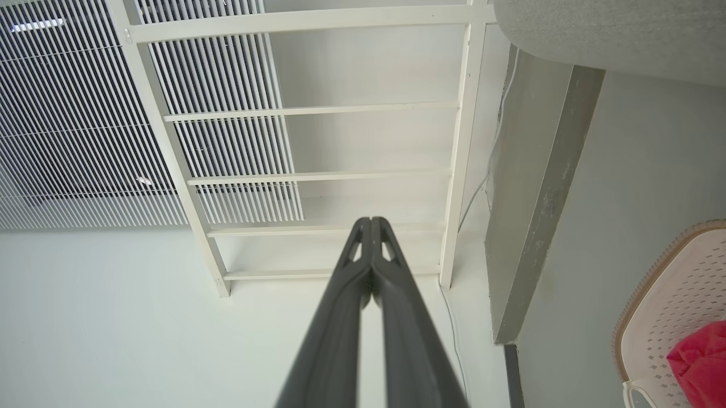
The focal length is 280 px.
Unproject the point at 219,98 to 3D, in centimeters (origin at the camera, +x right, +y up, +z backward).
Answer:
(-38.7, 28.3, -74.3)

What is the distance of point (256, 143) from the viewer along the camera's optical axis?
0.80 metres

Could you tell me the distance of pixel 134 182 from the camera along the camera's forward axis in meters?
0.99

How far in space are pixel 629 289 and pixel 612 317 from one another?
0.266 ft

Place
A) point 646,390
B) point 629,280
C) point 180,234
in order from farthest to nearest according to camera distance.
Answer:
point 180,234 > point 629,280 > point 646,390

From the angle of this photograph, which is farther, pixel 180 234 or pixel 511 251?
pixel 180 234

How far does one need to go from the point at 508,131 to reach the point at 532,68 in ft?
0.60

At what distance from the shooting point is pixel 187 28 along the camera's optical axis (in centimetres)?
63.4

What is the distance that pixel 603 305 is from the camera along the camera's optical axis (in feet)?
1.86

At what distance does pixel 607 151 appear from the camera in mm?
542

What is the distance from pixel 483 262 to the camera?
1.02 meters

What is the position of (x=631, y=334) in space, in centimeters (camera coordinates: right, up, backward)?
(37.1, -18.2, -36.5)

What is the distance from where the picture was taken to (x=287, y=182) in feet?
2.92

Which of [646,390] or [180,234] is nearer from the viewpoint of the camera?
[646,390]

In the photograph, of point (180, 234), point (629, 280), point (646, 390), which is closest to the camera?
point (646, 390)

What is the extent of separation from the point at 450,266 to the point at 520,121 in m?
0.51

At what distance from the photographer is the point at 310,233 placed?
0.89m

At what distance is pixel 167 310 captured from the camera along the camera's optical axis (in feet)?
3.31

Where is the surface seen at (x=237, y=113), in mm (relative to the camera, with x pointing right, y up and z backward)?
(-335, 238, -737)

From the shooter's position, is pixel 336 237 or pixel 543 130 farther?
pixel 336 237

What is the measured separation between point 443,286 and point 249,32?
95.9 cm

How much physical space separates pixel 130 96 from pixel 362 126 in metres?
0.72

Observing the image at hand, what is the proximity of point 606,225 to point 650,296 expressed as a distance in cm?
25.8
